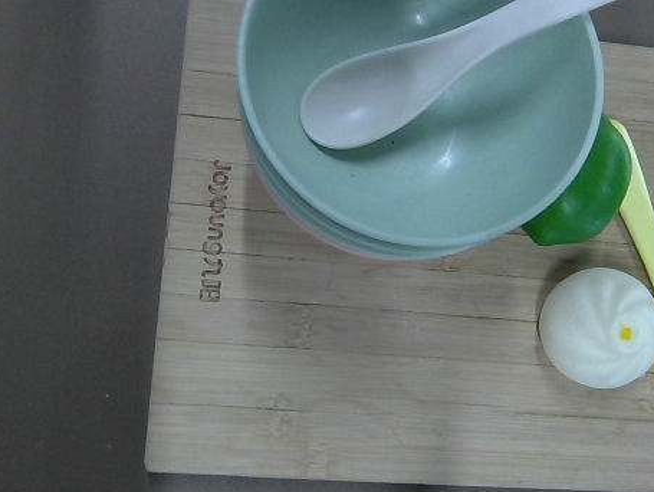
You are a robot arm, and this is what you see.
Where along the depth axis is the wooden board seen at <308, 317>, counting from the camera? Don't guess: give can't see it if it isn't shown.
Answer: From the viewpoint of this photo, the wooden board seen at <308, 317> is 0.340 meters away.
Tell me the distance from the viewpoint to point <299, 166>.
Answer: Point <299, 166> lies at roughly 0.271 meters from the camera.
